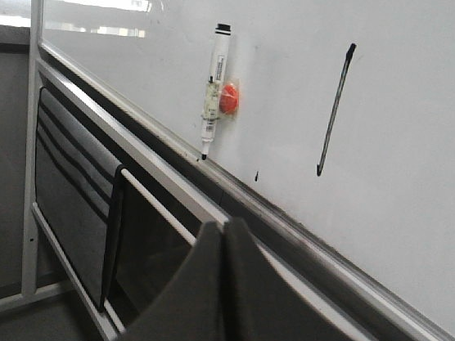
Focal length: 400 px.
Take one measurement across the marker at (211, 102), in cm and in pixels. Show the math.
Actual span ≈ 14.1 cm
Endpoints: (203, 159), (224, 24)
Span in the image = √((224 − 203)² + (159 − 24)²) = 137 px
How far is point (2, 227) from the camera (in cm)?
103.3
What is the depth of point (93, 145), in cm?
67.9
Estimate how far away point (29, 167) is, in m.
0.985
